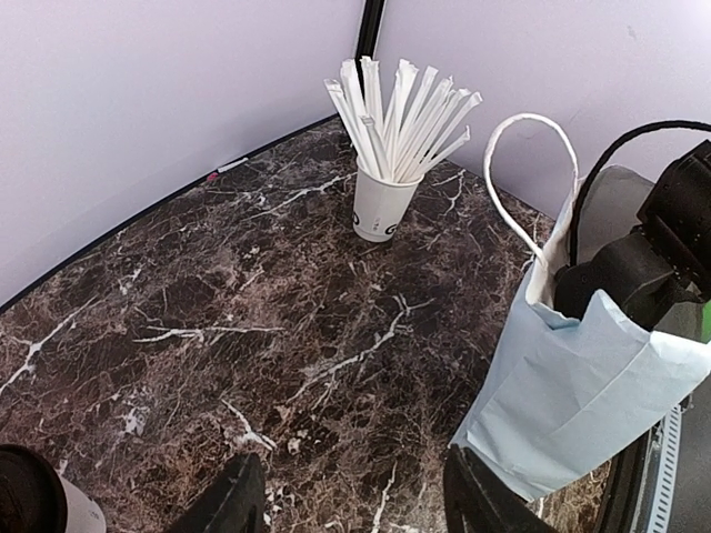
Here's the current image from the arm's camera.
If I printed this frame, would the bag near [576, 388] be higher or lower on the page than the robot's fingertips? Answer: higher
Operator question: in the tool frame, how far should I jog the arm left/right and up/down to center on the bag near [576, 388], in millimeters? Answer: 135 right / 58 down
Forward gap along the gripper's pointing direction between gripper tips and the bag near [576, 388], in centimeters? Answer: 8.6
